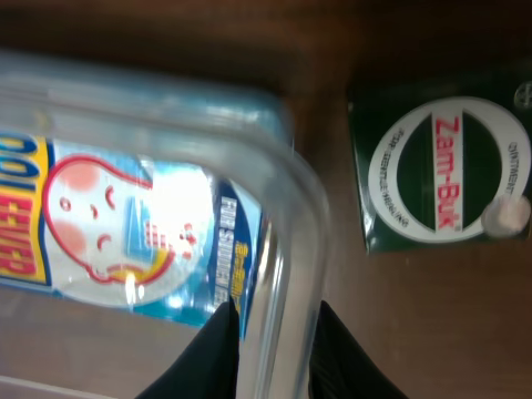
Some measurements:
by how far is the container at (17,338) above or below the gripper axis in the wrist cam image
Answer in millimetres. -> 110mm down in the tool frame.
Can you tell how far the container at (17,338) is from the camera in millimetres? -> The container at (17,338) sits about 234mm away.
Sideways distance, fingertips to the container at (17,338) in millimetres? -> It's 169mm to the left.
